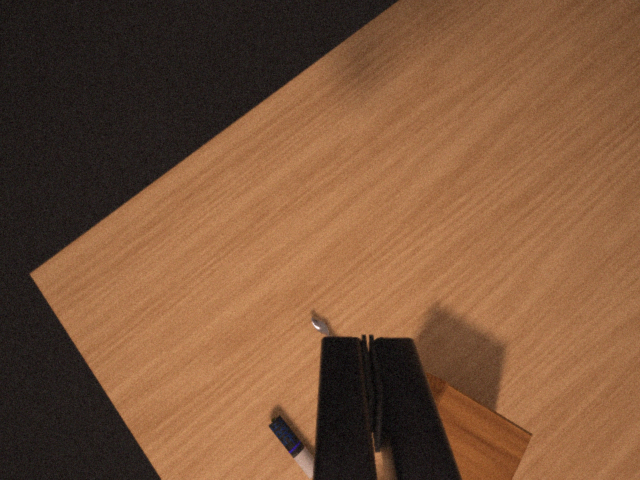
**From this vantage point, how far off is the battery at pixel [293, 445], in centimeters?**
26.4 cm.

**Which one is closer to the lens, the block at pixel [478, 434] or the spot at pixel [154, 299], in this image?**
The block at pixel [478, 434].

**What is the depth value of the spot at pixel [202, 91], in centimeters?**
109.1 cm.

